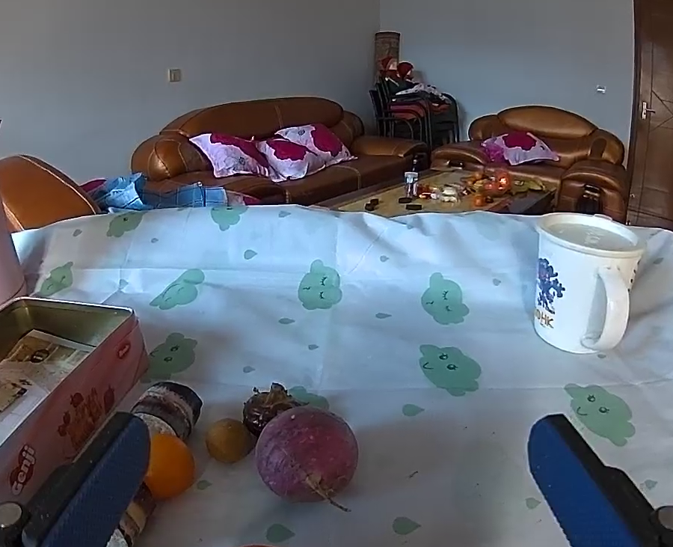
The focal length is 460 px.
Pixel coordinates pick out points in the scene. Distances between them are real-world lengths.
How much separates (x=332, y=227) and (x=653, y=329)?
0.34 m

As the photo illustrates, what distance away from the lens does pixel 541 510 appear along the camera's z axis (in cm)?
20.4

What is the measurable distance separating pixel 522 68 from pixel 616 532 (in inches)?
175.08

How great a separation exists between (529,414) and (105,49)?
2.96 metres

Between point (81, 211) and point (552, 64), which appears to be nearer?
point (81, 211)

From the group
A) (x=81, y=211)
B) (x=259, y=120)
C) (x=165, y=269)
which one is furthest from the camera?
(x=259, y=120)

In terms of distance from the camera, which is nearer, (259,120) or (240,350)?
(240,350)

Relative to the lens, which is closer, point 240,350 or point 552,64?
point 240,350

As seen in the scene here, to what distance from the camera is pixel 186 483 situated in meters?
0.22

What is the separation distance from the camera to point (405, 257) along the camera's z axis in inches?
18.08

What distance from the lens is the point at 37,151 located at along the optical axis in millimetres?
2154

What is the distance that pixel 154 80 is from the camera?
266.1 cm

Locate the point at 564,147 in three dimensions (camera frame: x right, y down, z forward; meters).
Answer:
(1.819, -1.012, 3.251)

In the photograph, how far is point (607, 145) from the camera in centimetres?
311.8

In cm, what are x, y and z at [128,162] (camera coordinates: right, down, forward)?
(-132.4, -71.0, 265.6)

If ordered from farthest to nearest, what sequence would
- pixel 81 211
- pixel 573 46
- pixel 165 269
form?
pixel 573 46, pixel 81 211, pixel 165 269

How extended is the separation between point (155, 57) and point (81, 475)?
313.9 centimetres

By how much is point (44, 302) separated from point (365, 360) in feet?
0.94

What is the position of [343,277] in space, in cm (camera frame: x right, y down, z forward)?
(0.7, 0.4, 46.4)

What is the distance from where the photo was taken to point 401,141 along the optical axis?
370.0 centimetres

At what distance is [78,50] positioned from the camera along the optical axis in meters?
2.18

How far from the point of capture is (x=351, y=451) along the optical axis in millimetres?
217

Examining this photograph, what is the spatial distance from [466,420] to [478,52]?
4420mm
